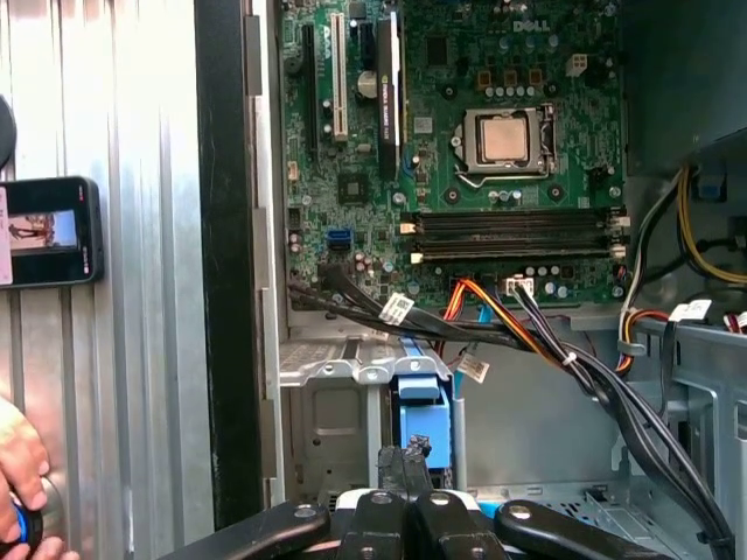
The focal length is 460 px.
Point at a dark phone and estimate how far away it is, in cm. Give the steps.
Location: (50, 216)
Endpoints: (47, 179), (52, 286)
Apparent size = √((52 - 47)² + (286 - 179)²) = 107 px
Actual size ≈ 7.9 cm
Distance = focal length × actual size / apparent size = 460 × 7.9 / 107 = 34.0 cm
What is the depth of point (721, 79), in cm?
24.7
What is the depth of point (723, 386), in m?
0.243
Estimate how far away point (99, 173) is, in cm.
34.6
